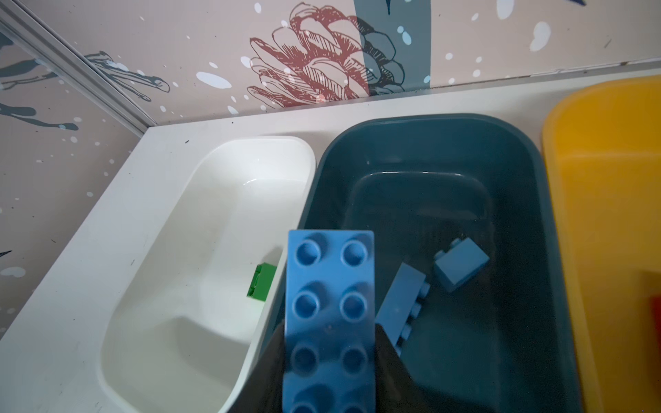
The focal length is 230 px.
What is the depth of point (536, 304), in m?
0.133
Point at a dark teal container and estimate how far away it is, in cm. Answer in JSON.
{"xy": [501, 322], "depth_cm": 16.6}
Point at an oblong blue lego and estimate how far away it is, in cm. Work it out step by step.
Location: (331, 314)
Endpoints: (284, 321), (374, 321)
Apparent span = 374 - 284 = 90 px
Actual span: about 3.0 cm
Distance = focal length * actual span / apparent span = 230 * 3.0 / 90 = 7.7 cm
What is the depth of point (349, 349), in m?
0.075
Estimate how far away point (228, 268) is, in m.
0.273
